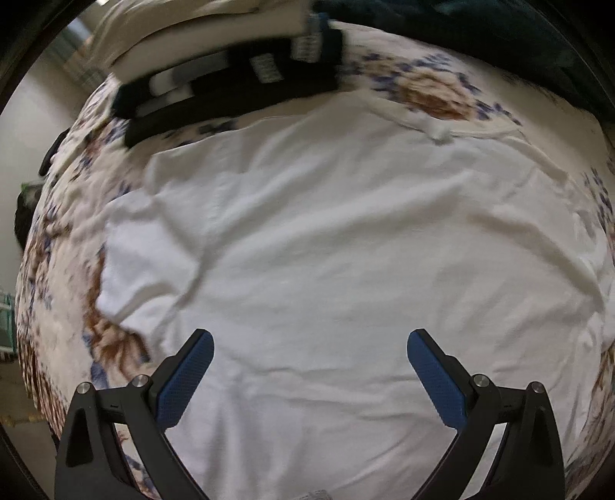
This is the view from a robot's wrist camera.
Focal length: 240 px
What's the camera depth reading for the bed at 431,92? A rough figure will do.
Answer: 183 mm
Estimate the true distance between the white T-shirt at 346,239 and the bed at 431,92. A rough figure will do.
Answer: 201 mm
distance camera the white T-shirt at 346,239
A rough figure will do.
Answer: 158 mm
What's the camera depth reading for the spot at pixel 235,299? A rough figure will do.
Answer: 152 mm
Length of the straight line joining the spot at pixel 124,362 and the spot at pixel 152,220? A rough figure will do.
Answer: 142 mm
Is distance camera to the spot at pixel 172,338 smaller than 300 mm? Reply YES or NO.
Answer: YES
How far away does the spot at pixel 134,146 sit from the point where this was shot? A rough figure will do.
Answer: 231 mm
